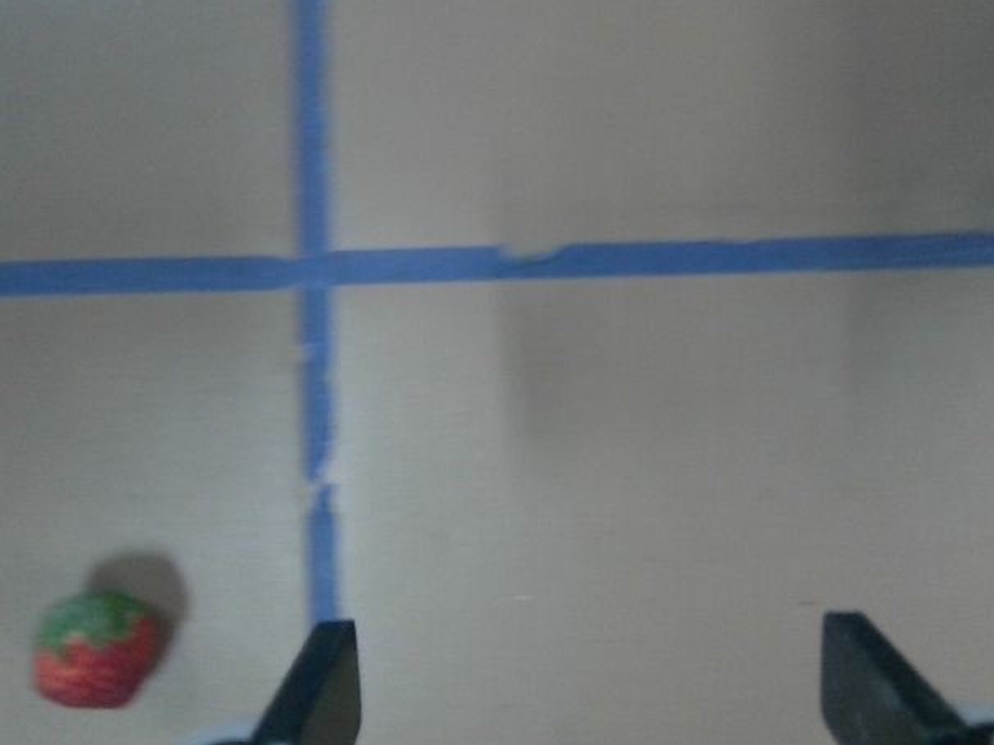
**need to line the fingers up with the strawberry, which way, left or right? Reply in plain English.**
Left.

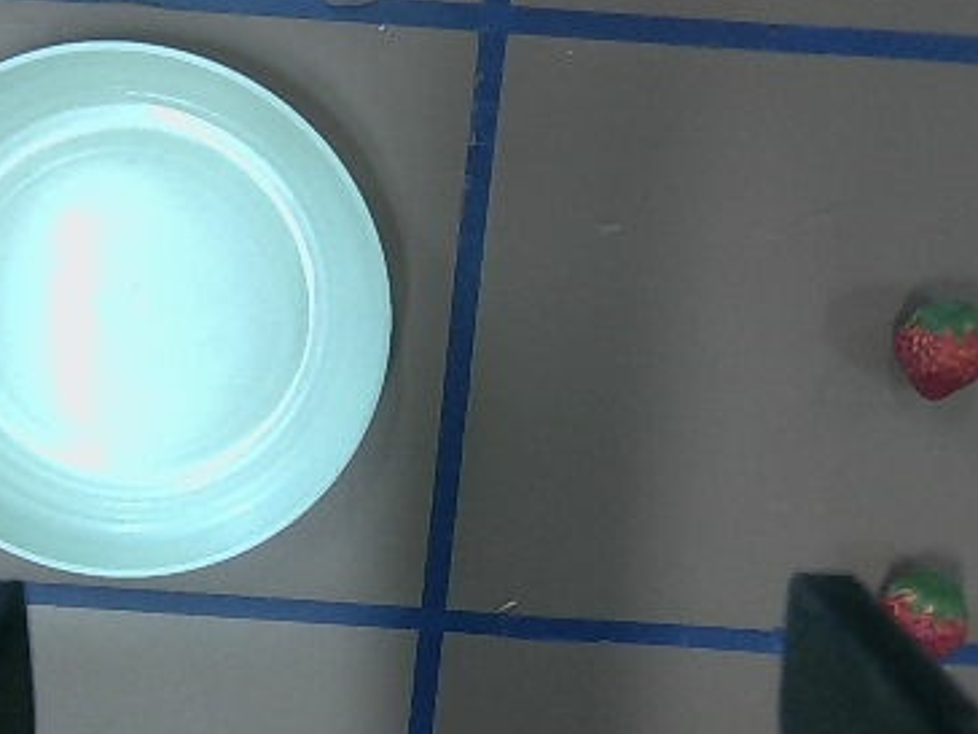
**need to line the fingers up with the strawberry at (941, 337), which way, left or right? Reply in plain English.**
Right.

